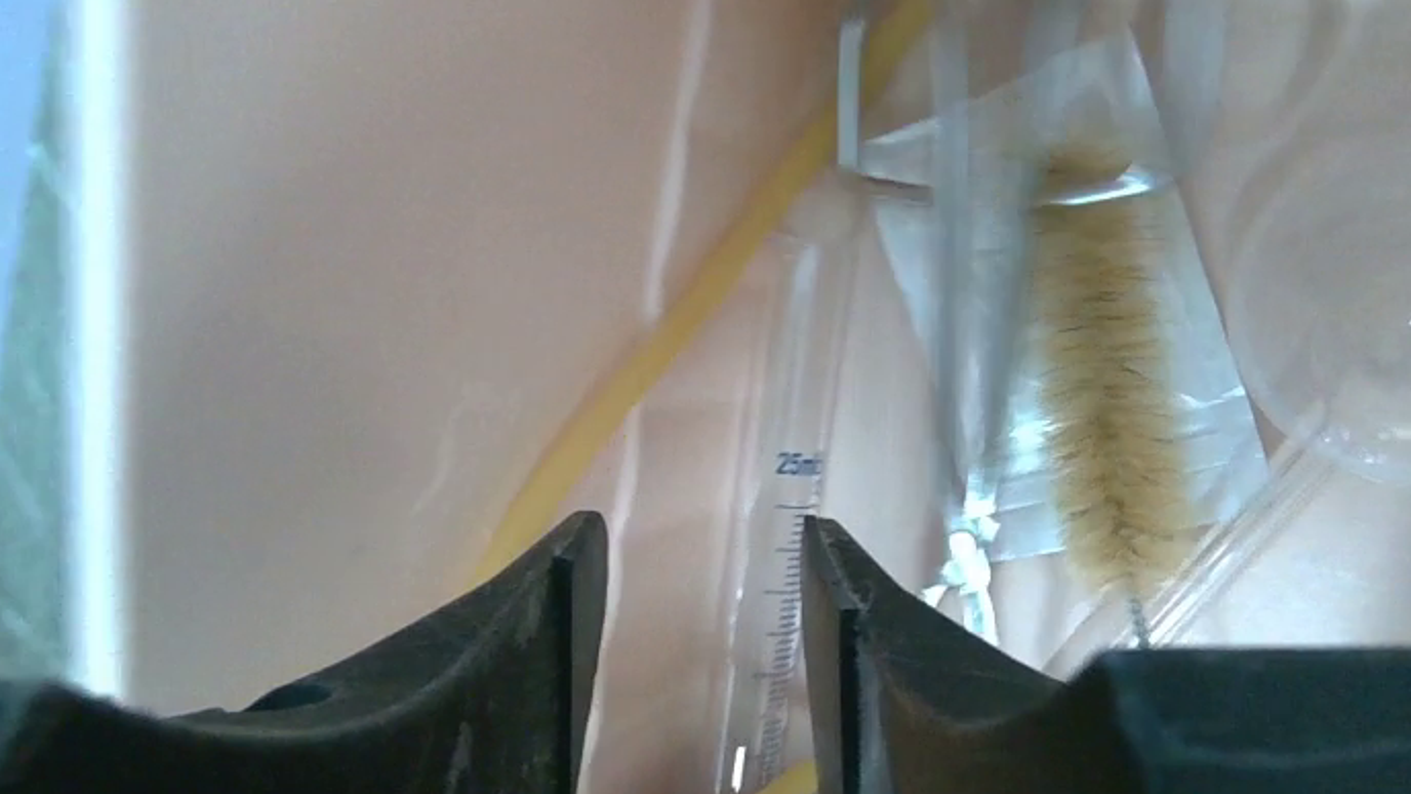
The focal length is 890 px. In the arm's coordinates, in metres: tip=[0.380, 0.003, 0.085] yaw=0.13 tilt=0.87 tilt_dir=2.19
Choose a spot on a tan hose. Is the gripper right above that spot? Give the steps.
Tan hose: pixel (714, 292)
Going straight down, the gripper lands at: (870, 473)
Error right in the picture: about -0.027 m
Error up in the picture: about 0.043 m
Picture right, in the arm's axes = (cos(yaw), sin(yaw)) = (cos(0.13), sin(0.13)) = (0.992, 0.130)
Picture up, in the arm's axes = (-sin(yaw), cos(yaw)) = (-0.130, 0.992)
Move = error right * picture right + error up * picture up = -0.027 * (0.992, 0.130) + 0.043 * (-0.130, 0.992) = (-0.032, 0.039) m
Target = tip + move = (0.380, 0.003) + (-0.032, 0.039) = (0.348, 0.042) m
Distance to move = sqrt((-0.032)^2 + 0.039^2) = 0.050 m
Lined up (within 0.02 m)? 0.050 >= 0.02, so no
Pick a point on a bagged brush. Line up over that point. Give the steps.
Bagged brush: pixel (1104, 394)
Going straight down, the gripper lands at: (870, 473)
Error right in the picture: about 0.052 m
Error up in the picture: about 0.021 m
Picture right, in the arm's axes = (cos(yaw), sin(yaw)) = (cos(0.13), sin(0.13)) = (0.992, 0.130)
Picture up, in the arm's axes = (-sin(yaw), cos(yaw)) = (-0.130, 0.992)
Move = error right * picture right + error up * picture up = 0.052 * (0.992, 0.130) + 0.021 * (-0.130, 0.992) = (0.049, 0.028) m
Target = tip + move = (0.380, 0.003) + (0.049, 0.028) = (0.429, 0.031) m
Distance to move = sqrt(0.049^2 + 0.028^2) = 0.056 m
Lined up before the move (within 0.02 m)? 0.056 >= 0.02, so no
